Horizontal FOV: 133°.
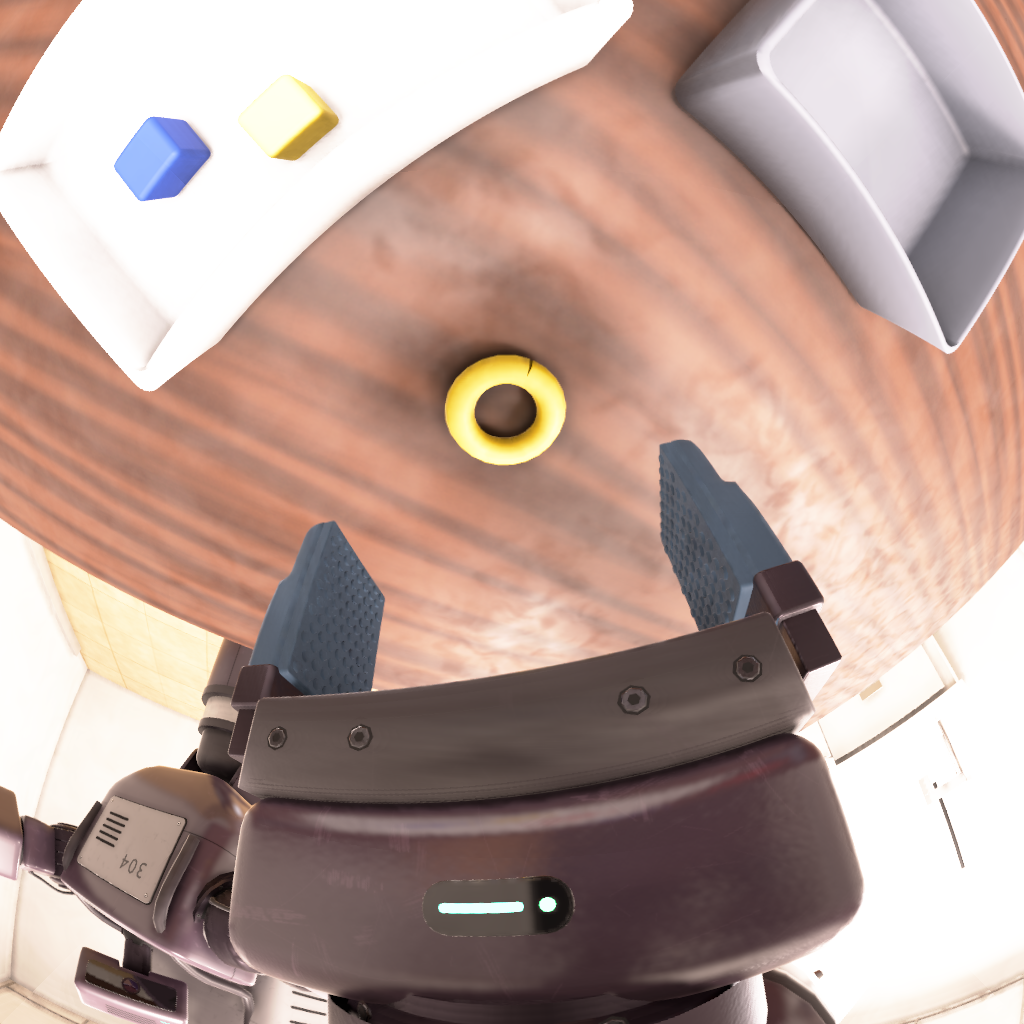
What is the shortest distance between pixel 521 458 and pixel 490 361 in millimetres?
52

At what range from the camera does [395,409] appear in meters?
0.208

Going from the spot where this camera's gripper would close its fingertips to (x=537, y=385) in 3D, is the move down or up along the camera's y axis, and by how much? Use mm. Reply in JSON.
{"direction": "up", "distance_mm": 62}

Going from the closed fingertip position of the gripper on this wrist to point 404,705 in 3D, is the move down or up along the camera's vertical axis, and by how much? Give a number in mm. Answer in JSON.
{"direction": "down", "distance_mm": 26}

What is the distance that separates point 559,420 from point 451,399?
0.051m

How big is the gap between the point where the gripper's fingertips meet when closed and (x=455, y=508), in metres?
0.123

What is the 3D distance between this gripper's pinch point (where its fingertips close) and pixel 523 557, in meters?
0.150

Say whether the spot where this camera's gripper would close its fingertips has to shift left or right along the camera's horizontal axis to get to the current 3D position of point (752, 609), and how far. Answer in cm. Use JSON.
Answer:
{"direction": "right", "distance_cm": 4.9}

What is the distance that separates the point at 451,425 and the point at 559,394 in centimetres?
5.2

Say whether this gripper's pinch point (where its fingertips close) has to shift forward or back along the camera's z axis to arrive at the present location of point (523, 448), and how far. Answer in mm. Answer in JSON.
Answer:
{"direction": "forward", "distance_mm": 82}

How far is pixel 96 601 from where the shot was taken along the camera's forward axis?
5.367ft

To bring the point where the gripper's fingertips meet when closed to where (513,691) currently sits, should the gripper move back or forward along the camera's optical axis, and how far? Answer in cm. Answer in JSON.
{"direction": "back", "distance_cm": 6.8}

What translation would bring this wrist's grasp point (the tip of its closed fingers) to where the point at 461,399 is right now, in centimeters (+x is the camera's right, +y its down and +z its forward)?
(-2.1, -5.6, 6.2)

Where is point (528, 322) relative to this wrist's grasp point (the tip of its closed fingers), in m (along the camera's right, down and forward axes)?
(0.009, -0.091, 0.054)

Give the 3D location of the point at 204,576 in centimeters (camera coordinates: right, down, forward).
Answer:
(-23.3, 4.9, 27.5)

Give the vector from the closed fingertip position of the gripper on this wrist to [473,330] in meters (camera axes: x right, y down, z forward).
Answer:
(-0.015, -0.087, 0.055)

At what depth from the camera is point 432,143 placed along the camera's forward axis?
0.398 feet

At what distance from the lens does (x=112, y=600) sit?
5.348 ft

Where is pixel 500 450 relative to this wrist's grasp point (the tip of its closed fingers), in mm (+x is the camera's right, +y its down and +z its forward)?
(-4, -36, 82)

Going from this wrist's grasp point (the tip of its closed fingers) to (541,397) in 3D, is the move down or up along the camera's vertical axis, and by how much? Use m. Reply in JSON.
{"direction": "up", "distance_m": 0.058}
